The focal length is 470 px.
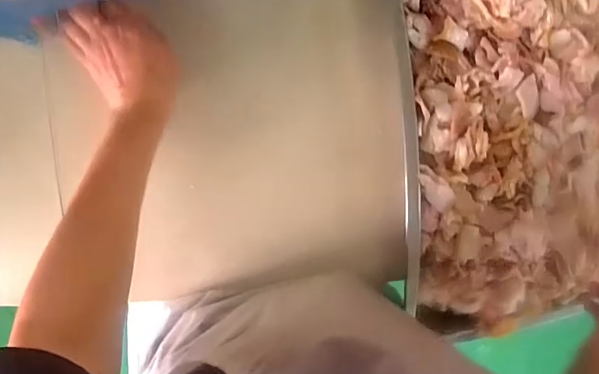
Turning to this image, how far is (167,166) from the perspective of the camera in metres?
0.441

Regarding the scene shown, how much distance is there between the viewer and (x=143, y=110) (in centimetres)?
35.8

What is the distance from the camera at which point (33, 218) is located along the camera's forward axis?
1.411ft

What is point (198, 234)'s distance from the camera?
1.488 feet

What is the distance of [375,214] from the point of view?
0.468 m

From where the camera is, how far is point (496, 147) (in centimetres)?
43.1

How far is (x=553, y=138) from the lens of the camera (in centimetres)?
43.6
